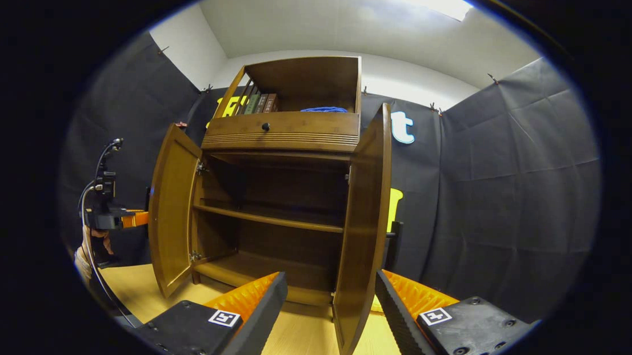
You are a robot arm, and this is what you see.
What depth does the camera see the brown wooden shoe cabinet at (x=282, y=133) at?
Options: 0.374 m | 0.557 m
0.557 m
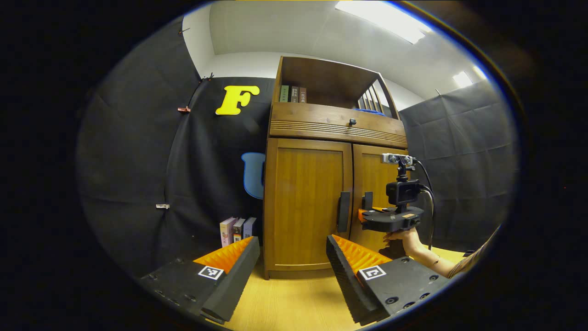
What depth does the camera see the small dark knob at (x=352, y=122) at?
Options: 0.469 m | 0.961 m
0.469 m
